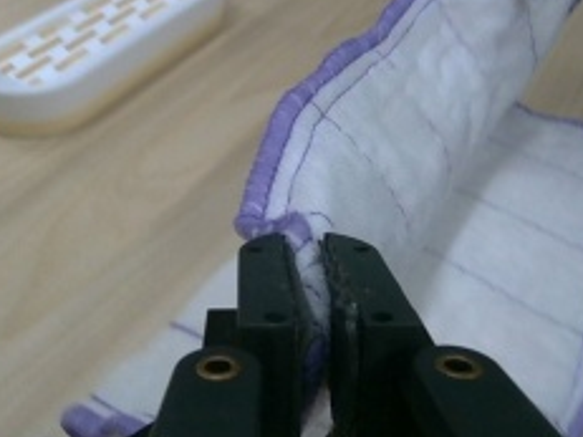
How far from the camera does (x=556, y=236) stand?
0.805 feet

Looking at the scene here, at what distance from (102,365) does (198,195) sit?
8.4cm

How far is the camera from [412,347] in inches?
2.96

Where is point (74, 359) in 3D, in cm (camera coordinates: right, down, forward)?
(-7.2, 4.7, 17.7)

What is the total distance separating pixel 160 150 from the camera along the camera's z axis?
0.249 meters

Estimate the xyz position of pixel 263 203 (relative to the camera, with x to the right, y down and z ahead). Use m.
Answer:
(-0.006, -0.003, 0.119)

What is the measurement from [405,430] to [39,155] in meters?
0.215

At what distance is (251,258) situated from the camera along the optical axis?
96mm

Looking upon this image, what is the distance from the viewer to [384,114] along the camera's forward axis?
16.6 centimetres

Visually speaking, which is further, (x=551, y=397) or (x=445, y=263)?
(x=445, y=263)

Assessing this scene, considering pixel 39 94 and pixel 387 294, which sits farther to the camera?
pixel 39 94

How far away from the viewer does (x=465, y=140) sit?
7.73 inches

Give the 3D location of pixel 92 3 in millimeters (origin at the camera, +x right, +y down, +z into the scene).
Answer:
(-111, -120, 303)

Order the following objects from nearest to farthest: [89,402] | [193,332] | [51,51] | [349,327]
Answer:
[349,327] → [89,402] → [193,332] → [51,51]

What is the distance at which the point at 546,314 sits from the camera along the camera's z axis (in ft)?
0.709

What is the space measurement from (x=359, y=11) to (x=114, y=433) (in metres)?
0.294

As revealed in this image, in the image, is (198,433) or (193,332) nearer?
(198,433)

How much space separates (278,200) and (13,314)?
120 millimetres

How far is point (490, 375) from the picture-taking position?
67 mm

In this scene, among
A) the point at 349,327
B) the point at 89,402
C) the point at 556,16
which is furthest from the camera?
the point at 556,16

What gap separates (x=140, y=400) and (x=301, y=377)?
11.2 centimetres

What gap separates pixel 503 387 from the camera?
2.53 inches

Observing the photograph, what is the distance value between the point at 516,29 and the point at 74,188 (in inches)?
7.34
